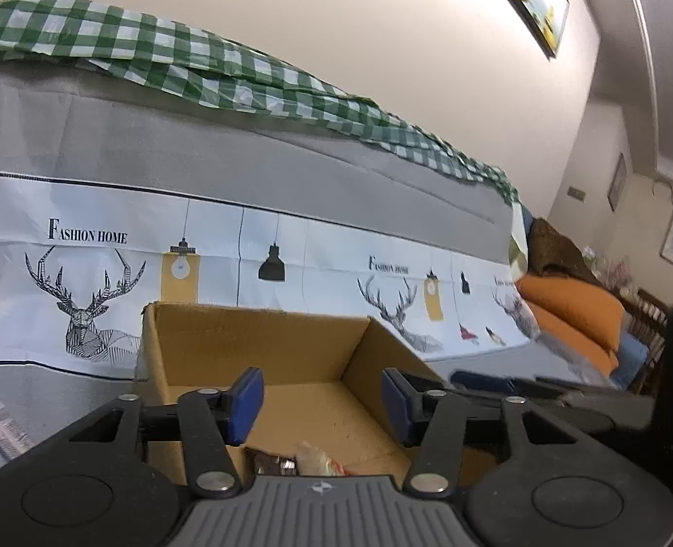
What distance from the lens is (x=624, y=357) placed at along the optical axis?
3.621ft

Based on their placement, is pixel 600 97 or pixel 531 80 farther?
pixel 600 97

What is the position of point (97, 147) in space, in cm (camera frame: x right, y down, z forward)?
(-34.1, -18.7, 41.9)

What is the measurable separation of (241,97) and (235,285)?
0.316 m

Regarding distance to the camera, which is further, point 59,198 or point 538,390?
point 59,198

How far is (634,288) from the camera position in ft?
8.083

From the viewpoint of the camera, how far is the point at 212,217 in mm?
560

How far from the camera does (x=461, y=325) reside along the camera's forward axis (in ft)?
3.121

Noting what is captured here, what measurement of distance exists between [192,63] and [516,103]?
1.304 meters

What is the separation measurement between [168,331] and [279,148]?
0.409m

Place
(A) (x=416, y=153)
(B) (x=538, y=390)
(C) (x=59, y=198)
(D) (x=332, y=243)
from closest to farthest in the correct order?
(B) (x=538, y=390)
(C) (x=59, y=198)
(D) (x=332, y=243)
(A) (x=416, y=153)

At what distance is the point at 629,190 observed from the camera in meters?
2.689

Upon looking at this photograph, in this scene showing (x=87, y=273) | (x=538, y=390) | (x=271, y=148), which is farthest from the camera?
(x=271, y=148)

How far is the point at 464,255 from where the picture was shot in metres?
1.064

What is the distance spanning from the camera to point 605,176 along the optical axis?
8.280 ft

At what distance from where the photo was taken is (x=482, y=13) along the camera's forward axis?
0.958 m

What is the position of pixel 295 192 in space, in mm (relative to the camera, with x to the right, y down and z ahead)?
(-74, -149, 659)

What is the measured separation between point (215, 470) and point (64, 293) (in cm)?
50.8

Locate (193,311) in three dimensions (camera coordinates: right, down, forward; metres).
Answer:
(-0.136, 0.036, 0.326)

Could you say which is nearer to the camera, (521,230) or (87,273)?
(87,273)

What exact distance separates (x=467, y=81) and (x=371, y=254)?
74.4 cm

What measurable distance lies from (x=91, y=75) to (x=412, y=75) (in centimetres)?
81.9

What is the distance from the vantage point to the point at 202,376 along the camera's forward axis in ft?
1.195
